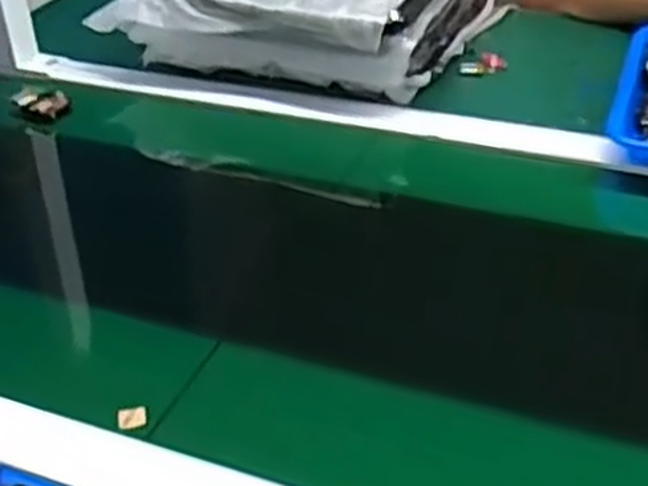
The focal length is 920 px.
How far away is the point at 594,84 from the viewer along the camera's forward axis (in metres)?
0.838

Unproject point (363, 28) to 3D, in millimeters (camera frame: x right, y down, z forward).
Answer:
(33, -182, 776)

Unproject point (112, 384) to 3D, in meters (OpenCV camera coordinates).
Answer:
(-0.267, 0.178, 1.148)

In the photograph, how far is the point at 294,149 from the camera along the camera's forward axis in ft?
2.922

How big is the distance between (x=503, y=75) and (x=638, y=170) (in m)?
0.191

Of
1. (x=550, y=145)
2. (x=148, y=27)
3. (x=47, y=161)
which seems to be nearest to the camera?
(x=550, y=145)

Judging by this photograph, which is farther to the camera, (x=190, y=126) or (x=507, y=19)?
(x=507, y=19)

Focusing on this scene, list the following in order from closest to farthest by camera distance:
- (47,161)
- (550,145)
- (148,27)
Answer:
(550,145) → (148,27) → (47,161)

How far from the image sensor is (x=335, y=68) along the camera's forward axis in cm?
82.8

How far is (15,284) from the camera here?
1.040 meters

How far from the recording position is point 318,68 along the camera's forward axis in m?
0.835

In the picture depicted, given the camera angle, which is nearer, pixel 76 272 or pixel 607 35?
pixel 607 35

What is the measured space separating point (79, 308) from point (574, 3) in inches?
25.75

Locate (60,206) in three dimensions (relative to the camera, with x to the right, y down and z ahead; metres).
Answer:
(-0.297, -0.041, 1.022)

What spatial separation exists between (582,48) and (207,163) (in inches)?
15.20

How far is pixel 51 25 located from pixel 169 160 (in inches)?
7.78

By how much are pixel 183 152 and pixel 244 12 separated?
6.19 inches

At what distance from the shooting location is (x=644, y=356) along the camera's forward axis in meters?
1.070

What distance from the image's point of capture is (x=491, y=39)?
953 millimetres

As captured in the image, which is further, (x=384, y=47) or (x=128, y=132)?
(x=128, y=132)

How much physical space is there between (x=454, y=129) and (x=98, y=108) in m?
0.351

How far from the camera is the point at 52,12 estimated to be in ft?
3.167

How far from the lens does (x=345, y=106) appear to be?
853mm
